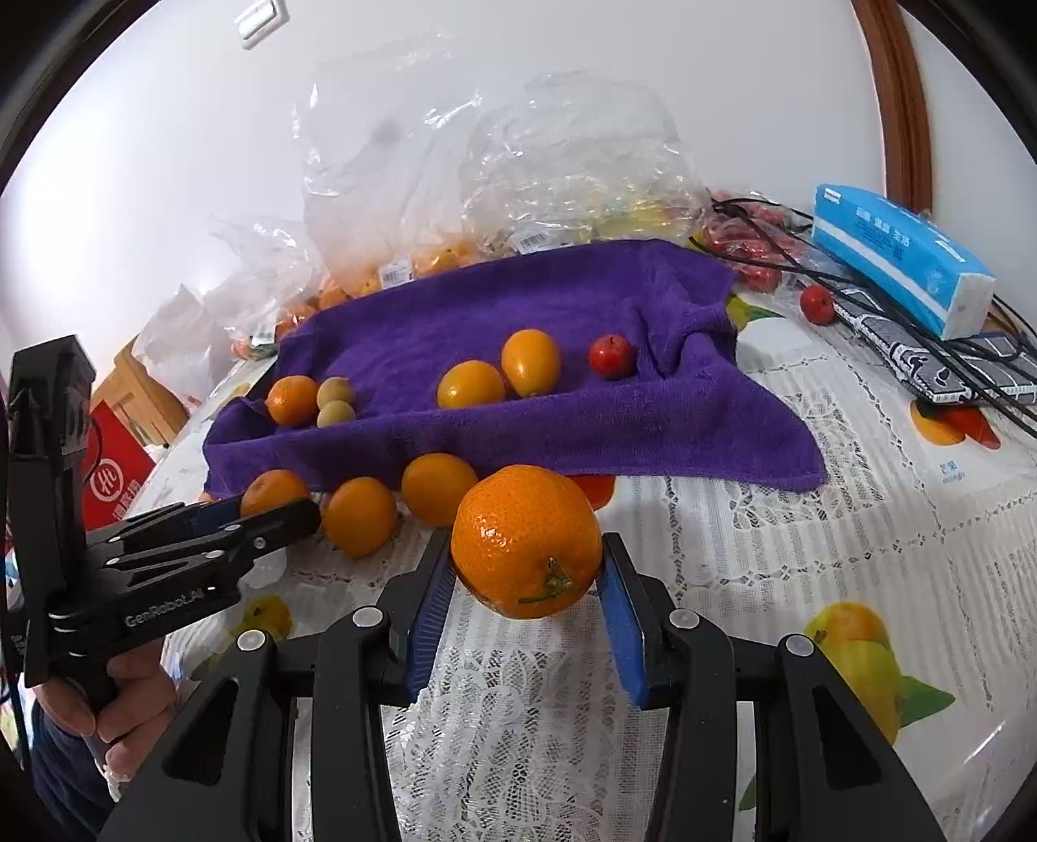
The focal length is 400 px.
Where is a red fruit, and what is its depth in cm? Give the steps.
Position in the image: (610, 355)
Opposite edges: (588, 356), (635, 356)
Size in pixels = 635 - 588 = 47 px
Physical size ≈ 2.5 cm
Distance from the camera = focal length × physical size / size in pixels = 400 × 2.5 / 47 = 21.3 cm
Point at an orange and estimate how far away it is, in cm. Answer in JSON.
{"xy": [527, 539], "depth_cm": 9.4}
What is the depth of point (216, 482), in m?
0.234
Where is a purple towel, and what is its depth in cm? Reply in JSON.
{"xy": [689, 413], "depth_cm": 14.3}
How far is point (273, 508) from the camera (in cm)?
15.2
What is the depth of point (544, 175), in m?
0.273
